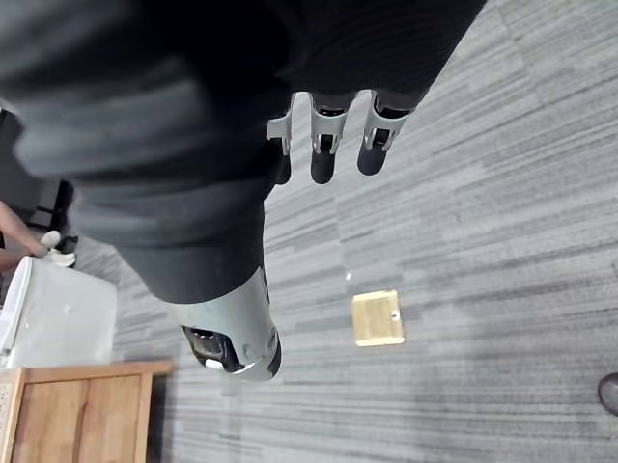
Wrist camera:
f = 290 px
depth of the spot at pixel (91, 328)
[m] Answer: Approx. 1.303 metres.
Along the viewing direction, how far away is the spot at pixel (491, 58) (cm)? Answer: Approx. 64.0 centimetres.
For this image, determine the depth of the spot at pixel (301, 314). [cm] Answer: Approx. 78.4 centimetres.
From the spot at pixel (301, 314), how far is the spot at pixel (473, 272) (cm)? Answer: Approx. 42.2 centimetres.
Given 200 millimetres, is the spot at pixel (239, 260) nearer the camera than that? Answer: Yes.
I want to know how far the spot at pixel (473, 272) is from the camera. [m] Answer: Approx. 0.560 metres.
